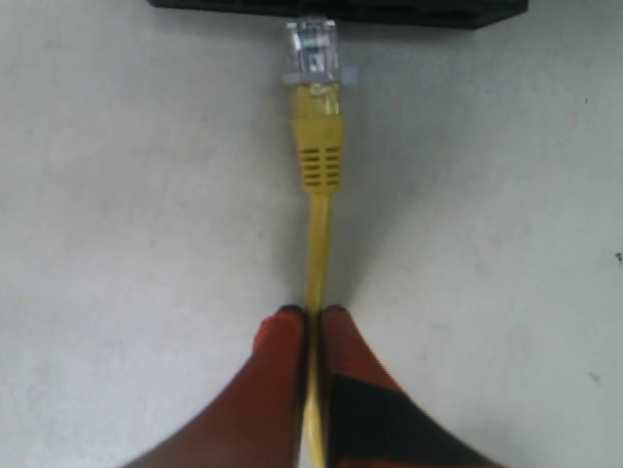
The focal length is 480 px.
Determine whether pixel (117,157) is positioned at a distance of less than 0.2 m from the camera. (Y/N)
Answer: Y.
Depth estimate for pixel (293,302), please. Answer in meters.
Answer: About 0.14 m.
Given 0.3 m, is pixel (291,242) nearer the camera than that? (Y/N)
Answer: Y.
Does pixel (461,33) appear deeper in the image than pixel (487,369)? (Y/N)
Answer: N.
How far from the camera would you say pixel (172,239) is? Answer in meters.
Answer: About 0.13 m.
